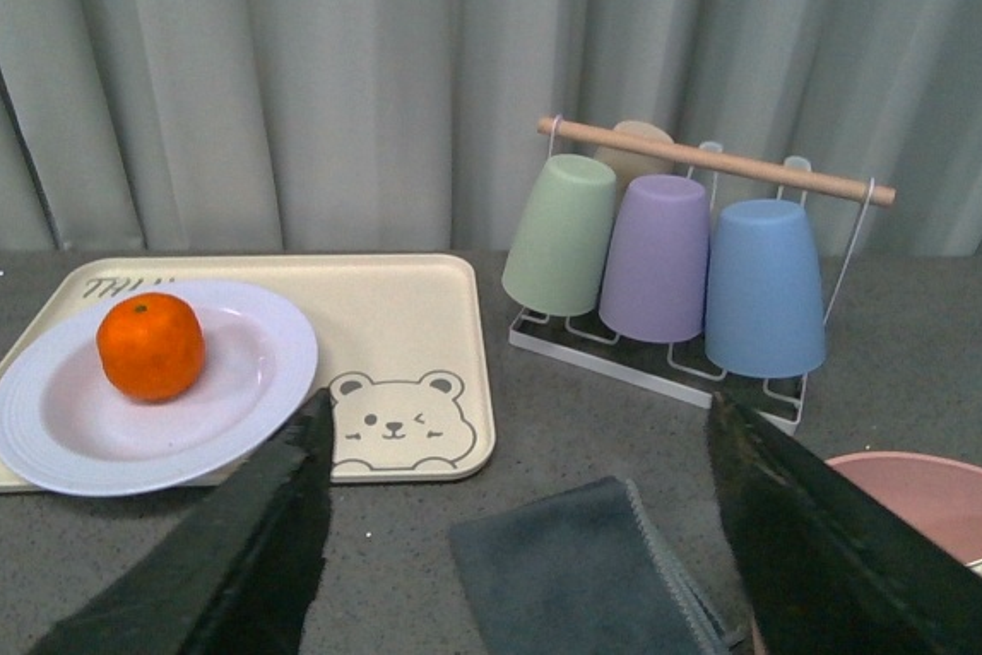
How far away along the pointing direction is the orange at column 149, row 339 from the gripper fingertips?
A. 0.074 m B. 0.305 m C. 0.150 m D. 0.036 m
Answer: B. 0.305 m
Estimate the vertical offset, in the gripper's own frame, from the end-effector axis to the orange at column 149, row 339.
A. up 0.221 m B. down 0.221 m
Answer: B. down 0.221 m
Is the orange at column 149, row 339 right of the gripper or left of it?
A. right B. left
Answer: B. left
